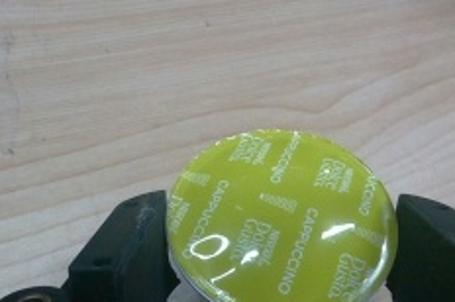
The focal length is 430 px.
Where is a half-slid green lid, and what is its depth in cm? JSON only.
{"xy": [283, 220], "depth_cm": 9.2}
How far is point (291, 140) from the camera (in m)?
0.106
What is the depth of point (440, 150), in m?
0.167
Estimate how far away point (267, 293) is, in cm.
8.6
